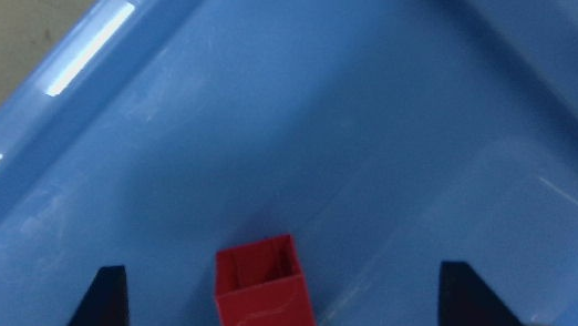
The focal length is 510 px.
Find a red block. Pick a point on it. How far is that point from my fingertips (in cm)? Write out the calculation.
Where the fingertips would meet: at (279, 275), depth: about 16.0 cm
Red block: at (262, 299), depth: about 16.6 cm
Forward = object depth - fingertip depth = 16.6 - 16.0 = 0.6 cm
Right of the fingertips: about -0.5 cm
Down from the fingertips: about 1.0 cm
Straight-line distance = sqrt(forward^2 + right^2 + down^2) = sqrt(0.6^2 + (-0.5)^2 + 1.0^2) = 1.3 cm
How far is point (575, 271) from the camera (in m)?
0.213
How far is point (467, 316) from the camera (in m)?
0.127
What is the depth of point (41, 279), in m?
0.205
